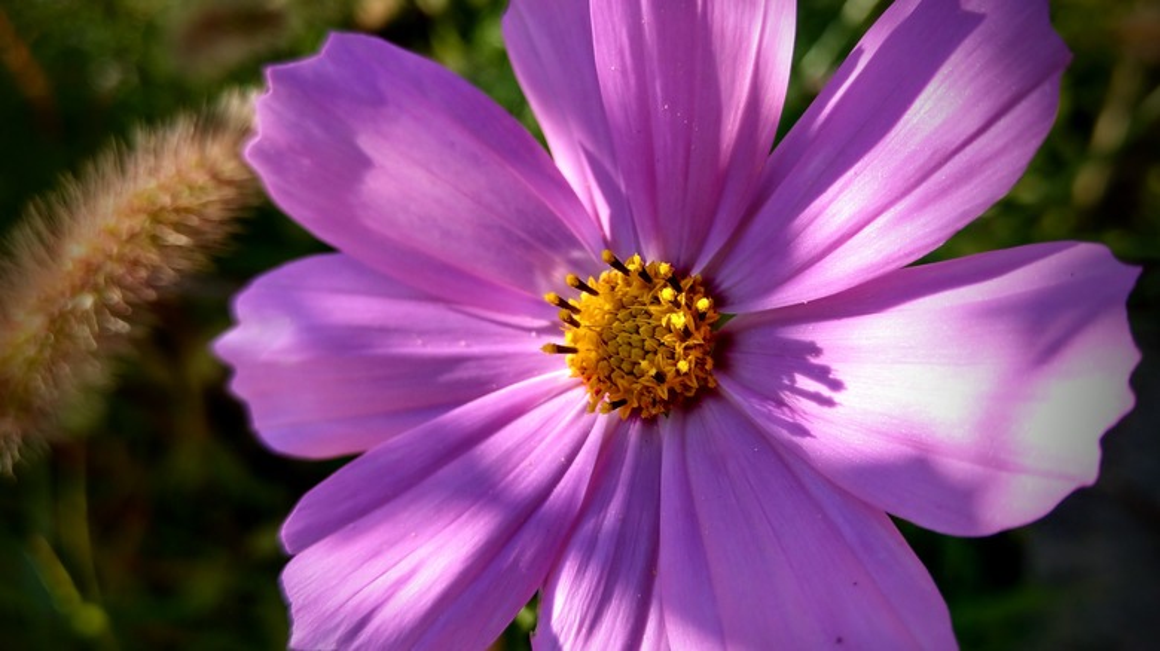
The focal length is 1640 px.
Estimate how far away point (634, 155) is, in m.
0.138
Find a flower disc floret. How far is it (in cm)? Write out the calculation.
Position in the image: (638, 336)
Endpoints: (565, 281), (713, 387)
Size in the image = √((713 - 565)² + (387 - 281)²) = 182 px
Actual size ≈ 1.6 cm
Distance from the camera = focal length × actual size / size in the image = 1640 × 1.6 / 182 = 14.4 cm
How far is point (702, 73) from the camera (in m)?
0.130
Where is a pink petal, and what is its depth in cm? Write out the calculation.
Position in the image: (951, 382)
Endpoints: (736, 403), (1138, 358)
Size in the image = √((1138 - 736)² + (403 - 358)²) = 405 px
Actual size ≈ 2.9 cm
Distance from the camera = focal length × actual size / size in the image = 1640 × 2.9 / 405 = 11.7 cm
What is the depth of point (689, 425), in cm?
14.1
